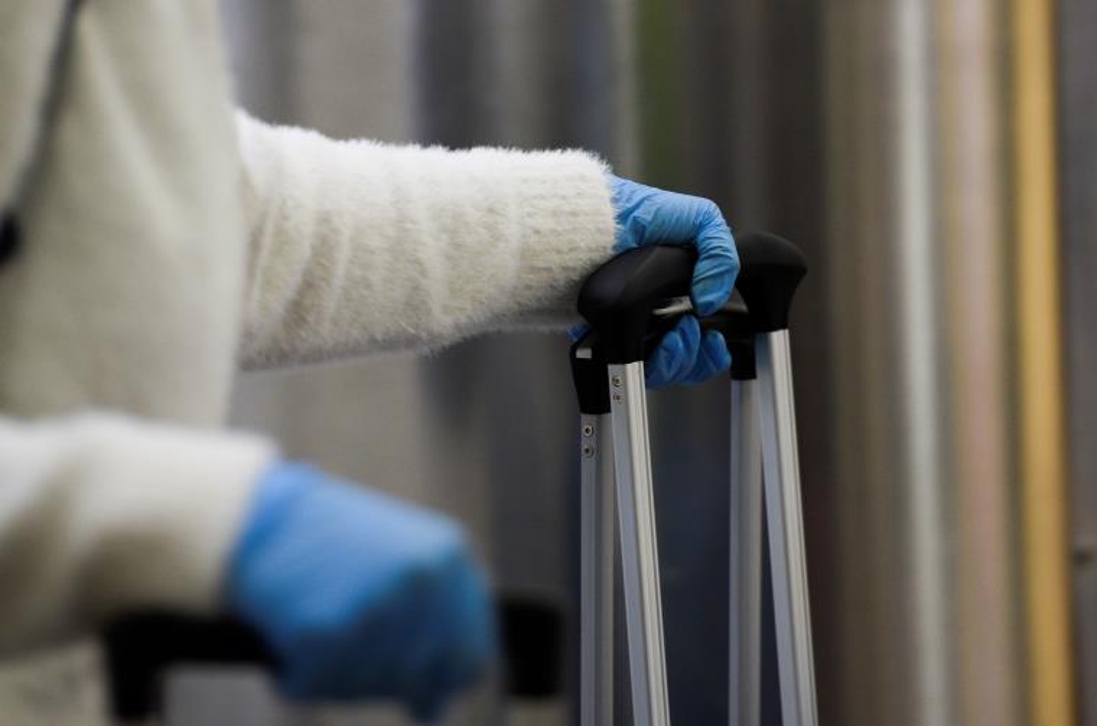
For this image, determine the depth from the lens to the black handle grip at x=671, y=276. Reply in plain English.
Relative to the camera, the black handle grip at x=671, y=276 sits at a depth of 116 centimeters.
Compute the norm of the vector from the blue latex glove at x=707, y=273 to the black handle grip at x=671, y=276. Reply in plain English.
The vector from the blue latex glove at x=707, y=273 to the black handle grip at x=671, y=276 has a length of 3 centimeters.
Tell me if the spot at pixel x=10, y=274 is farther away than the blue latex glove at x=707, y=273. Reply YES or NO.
NO
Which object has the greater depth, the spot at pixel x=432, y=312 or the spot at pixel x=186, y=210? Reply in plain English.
When the spot at pixel x=432, y=312 and the spot at pixel x=186, y=210 are compared by camera distance, the farther is the spot at pixel x=432, y=312.
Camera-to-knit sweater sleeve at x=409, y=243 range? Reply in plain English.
Relative to the camera, the knit sweater sleeve at x=409, y=243 sits at a depth of 111 centimeters.
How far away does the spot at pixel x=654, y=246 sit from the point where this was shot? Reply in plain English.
As far as I can tell, the spot at pixel x=654, y=246 is 118 centimeters from the camera.
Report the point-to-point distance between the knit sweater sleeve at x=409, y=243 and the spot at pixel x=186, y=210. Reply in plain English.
Measured in 3D, the distance from the knit sweater sleeve at x=409, y=243 to the spot at pixel x=186, y=210 is 25 centimeters.
